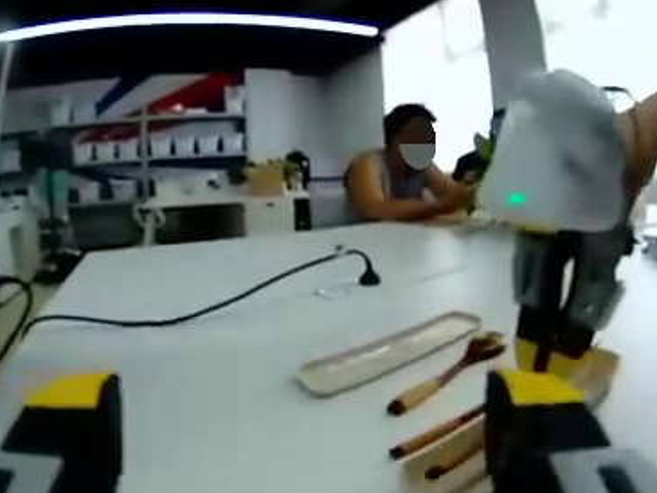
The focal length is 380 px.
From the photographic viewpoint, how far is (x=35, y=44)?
10.406 feet

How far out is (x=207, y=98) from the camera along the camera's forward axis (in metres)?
4.754

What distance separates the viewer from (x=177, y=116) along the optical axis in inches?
177.13

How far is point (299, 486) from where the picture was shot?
20.4 centimetres

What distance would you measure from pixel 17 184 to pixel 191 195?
9.818 ft

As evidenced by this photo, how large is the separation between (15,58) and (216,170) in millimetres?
3422

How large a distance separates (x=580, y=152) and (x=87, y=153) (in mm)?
5172

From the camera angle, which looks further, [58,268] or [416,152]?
[58,268]

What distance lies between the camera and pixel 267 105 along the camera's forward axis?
5.089 metres

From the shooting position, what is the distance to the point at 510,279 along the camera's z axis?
0.598 meters

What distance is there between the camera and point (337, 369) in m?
0.357

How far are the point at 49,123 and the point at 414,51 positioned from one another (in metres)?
4.673

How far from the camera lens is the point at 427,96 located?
3638 millimetres

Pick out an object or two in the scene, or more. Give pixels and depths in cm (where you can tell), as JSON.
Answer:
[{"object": "black cable", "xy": [186, 317]}, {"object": "case", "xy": [441, 490], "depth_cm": 19.0}, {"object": "loose chopstick", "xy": [438, 430], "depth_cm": 24.8}, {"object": "person", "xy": [398, 170], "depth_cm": 145.9}]

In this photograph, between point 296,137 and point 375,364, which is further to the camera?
point 296,137

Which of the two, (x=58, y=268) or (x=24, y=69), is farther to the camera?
(x=24, y=69)

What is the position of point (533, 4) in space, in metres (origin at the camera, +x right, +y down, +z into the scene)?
(1.655, -1.827, 2.170)

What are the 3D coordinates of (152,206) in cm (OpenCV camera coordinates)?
(-143.5, -31.0, 282.0)
